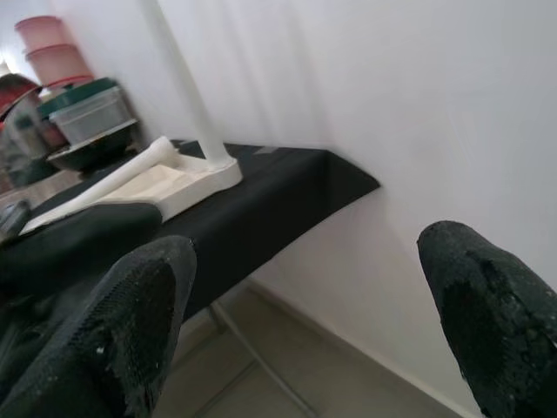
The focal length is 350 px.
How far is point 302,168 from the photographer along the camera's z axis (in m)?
0.606

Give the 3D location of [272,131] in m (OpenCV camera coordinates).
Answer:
(-0.012, -0.144, 0.689)

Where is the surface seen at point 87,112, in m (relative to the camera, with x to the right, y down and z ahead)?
(-0.645, -0.310, 1.184)

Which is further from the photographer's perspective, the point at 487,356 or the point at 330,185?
the point at 330,185

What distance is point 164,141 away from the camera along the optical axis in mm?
791

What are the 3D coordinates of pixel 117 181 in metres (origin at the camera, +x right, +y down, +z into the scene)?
(-0.333, -0.048, 0.729)

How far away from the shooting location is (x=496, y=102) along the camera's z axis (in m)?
0.357

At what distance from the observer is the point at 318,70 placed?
0.512 meters

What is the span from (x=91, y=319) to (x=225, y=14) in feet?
2.089

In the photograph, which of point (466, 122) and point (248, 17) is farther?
point (248, 17)

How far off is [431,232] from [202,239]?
1.532 ft

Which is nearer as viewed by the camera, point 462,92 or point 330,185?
point 462,92

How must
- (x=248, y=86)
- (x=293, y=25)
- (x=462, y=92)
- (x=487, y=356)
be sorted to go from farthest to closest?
(x=248, y=86), (x=293, y=25), (x=462, y=92), (x=487, y=356)

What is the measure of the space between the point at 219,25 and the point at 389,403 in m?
0.905

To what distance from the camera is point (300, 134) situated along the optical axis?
0.629m

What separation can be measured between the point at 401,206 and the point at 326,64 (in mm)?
238

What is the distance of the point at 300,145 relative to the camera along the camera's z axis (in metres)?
0.646

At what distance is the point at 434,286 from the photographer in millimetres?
90

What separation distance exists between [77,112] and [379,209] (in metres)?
1.072

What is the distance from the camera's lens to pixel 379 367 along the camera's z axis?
3.008 feet

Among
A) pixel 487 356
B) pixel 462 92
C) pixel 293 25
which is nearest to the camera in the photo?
pixel 487 356

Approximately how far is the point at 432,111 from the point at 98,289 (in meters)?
0.426

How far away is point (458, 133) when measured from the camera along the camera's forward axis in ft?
1.332
